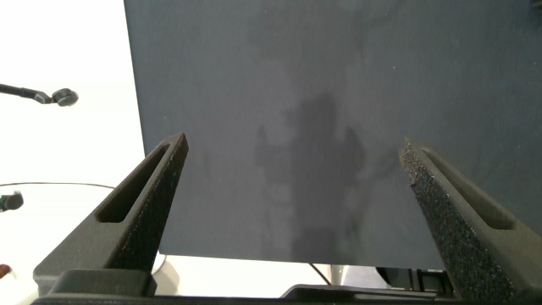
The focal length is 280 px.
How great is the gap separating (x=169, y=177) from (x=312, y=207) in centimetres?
27.8

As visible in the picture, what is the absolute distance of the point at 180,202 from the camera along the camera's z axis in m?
0.386

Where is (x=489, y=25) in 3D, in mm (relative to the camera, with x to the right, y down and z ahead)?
(232, -134, 289)

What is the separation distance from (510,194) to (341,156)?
7.81 inches

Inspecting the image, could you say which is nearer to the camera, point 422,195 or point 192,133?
point 422,195

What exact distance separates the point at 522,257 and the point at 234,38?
326 millimetres

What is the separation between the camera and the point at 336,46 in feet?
1.033

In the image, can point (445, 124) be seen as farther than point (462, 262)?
Yes

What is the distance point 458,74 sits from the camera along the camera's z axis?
0.302 metres

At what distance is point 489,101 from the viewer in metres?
0.303

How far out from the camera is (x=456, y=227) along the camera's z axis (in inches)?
3.37

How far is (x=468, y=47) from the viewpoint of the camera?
0.970 feet

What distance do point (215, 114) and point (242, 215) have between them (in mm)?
140

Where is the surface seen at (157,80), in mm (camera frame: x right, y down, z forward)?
(-146, -94, 355)

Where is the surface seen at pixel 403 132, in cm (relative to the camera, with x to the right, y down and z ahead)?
(15.6, -2.3, 32.3)

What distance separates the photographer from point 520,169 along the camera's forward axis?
31.1cm

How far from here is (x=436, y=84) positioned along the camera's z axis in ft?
1.009

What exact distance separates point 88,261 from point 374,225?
13.50 inches

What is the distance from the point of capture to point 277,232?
372mm

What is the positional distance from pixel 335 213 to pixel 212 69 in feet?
0.793

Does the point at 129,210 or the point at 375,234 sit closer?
the point at 129,210

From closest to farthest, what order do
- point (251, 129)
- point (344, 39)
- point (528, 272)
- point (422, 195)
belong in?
point (528, 272), point (422, 195), point (344, 39), point (251, 129)

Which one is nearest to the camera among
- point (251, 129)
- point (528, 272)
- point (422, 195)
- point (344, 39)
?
point (528, 272)
